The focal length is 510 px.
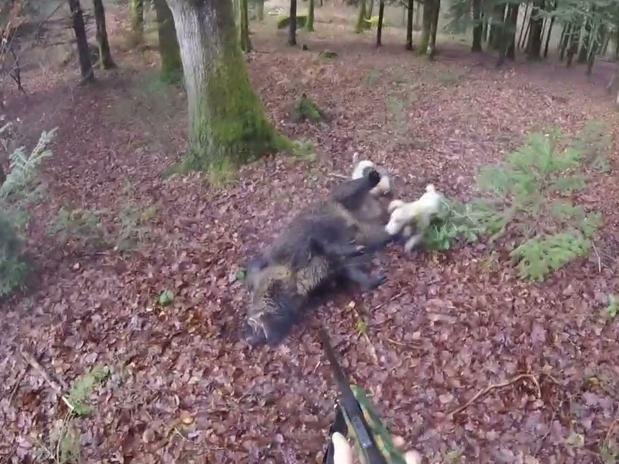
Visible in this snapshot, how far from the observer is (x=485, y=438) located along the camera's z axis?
3.99 meters

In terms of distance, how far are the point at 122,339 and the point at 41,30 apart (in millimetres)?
8336

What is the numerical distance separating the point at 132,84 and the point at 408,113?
23.3 feet

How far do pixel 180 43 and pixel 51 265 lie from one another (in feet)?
11.3

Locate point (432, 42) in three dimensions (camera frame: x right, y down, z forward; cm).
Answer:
(355, -551, 1481)

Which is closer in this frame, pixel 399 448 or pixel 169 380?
pixel 399 448

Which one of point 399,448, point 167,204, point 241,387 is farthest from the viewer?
point 167,204

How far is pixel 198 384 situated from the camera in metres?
4.52

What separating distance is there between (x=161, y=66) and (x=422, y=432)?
1137 centimetres

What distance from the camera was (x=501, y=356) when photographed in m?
4.55

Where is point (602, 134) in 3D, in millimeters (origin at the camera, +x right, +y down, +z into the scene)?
(5078, -1698, 8922)

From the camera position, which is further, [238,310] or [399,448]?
[238,310]

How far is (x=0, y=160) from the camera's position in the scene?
8.22 metres

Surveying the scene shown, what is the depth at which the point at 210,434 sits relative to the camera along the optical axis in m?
4.18

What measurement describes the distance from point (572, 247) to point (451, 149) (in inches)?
123

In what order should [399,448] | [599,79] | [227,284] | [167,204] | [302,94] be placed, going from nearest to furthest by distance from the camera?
[399,448]
[227,284]
[167,204]
[302,94]
[599,79]

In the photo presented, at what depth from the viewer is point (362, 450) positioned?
6.45ft

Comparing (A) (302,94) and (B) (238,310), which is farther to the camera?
(A) (302,94)

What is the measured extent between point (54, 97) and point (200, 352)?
33.0ft

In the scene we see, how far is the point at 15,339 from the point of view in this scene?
205 inches

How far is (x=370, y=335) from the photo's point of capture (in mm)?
4791

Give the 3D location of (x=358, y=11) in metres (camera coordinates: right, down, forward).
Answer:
(2.11, -9.61, 22.15)

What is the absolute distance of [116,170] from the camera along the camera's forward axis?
26.9ft
